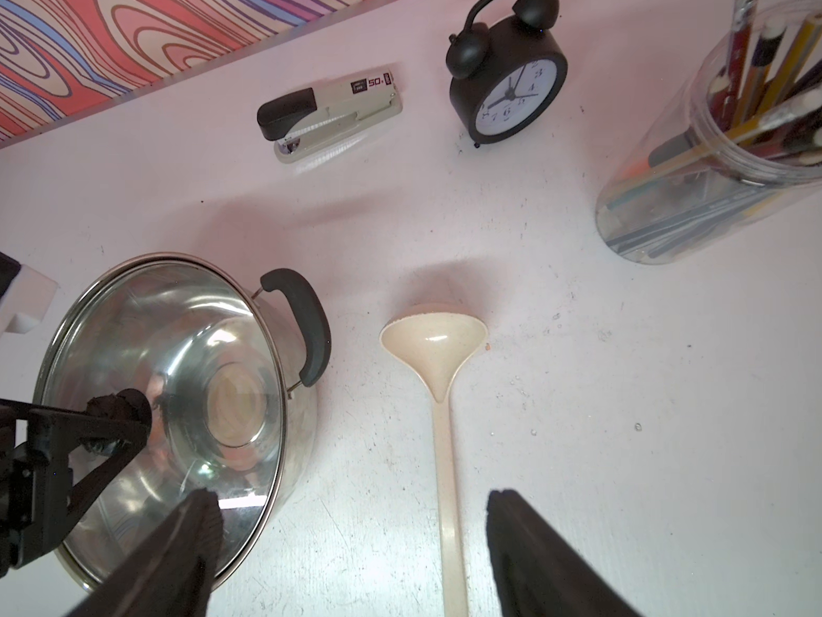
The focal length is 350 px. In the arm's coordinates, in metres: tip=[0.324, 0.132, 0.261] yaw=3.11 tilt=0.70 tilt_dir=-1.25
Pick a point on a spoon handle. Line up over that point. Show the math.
Spoon handle: at (452, 556)
Where the gripper would land: (435, 421)
Error right in the picture ~ 0.010 m
Error up in the picture ~ -0.108 m
Picture right, in the arm's axes = (cos(yaw), sin(yaw)) = (cos(3.11), sin(3.11)) = (-1.000, 0.032)
Picture up, in the arm's axes = (-sin(yaw), cos(yaw)) = (-0.032, -1.000)
Move = error right * picture right + error up * picture up = 0.010 * (-1.000, 0.032) + (-0.108) * (-0.032, -1.000) = (-0.007, 0.108) m
Target = tip + move = (0.324, 0.132) + (-0.007, 0.108) = (0.317, 0.240) m
Distance to move = sqrt((-0.007)**2 + 0.108**2) = 0.108 m
Lined up to begin with (within 0.02 m)? 0.108 >= 0.02, so no
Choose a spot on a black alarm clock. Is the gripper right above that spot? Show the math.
Black alarm clock: at (505, 61)
Where the gripper would land: (435, 421)
Error right in the picture ~ 0.068 m
Error up in the picture ~ 0.262 m
Picture right, in the arm's axes = (cos(yaw), sin(yaw)) = (cos(3.11), sin(3.11)) = (-1.000, 0.032)
Picture up, in the arm's axes = (-sin(yaw), cos(yaw)) = (-0.032, -1.000)
Move = error right * picture right + error up * picture up = 0.068 * (-1.000, 0.032) + 0.262 * (-0.032, -1.000) = (-0.076, -0.260) m
Target = tip + move = (0.324, 0.132) + (-0.076, -0.260) = (0.248, -0.128) m
Distance to move = sqrt((-0.076)**2 + (-0.260)**2) = 0.271 m
Lined up (within 0.02 m)? 0.271 >= 0.02, so no
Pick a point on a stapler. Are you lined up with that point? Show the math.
Stapler: at (316, 116)
Where the gripper would land: (435, 421)
Error right in the picture ~ -0.112 m
Error up in the picture ~ 0.287 m
Picture right, in the arm's axes = (cos(yaw), sin(yaw)) = (cos(3.11), sin(3.11)) = (-1.000, 0.032)
Picture up, in the arm's axes = (-sin(yaw), cos(yaw)) = (-0.032, -1.000)
Move = error right * picture right + error up * picture up = -0.112 * (-1.000, 0.032) + 0.287 * (-0.032, -1.000) = (0.103, -0.291) m
Target = tip + move = (0.324, 0.132) + (0.103, -0.291) = (0.427, -0.159) m
Distance to move = sqrt(0.103**2 + (-0.291)**2) = 0.309 m
Lined up (within 0.02 m)? 0.309 >= 0.02, so no
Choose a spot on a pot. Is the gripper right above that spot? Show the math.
Pot: at (165, 329)
Where the gripper would land: (435, 421)
Error right in the picture ~ -0.288 m
Error up in the picture ~ 0.084 m
Picture right, in the arm's axes = (cos(yaw), sin(yaw)) = (cos(3.11), sin(3.11)) = (-1.000, 0.032)
Picture up, in the arm's axes = (-sin(yaw), cos(yaw)) = (-0.032, -1.000)
Move = error right * picture right + error up * picture up = -0.288 * (-1.000, 0.032) + 0.084 * (-0.032, -1.000) = (0.285, -0.093) m
Target = tip + move = (0.324, 0.132) + (0.285, -0.093) = (0.609, 0.039) m
Distance to move = sqrt(0.285**2 + (-0.093)**2) = 0.300 m
Lined up (within 0.02 m)? 0.300 >= 0.02, so no
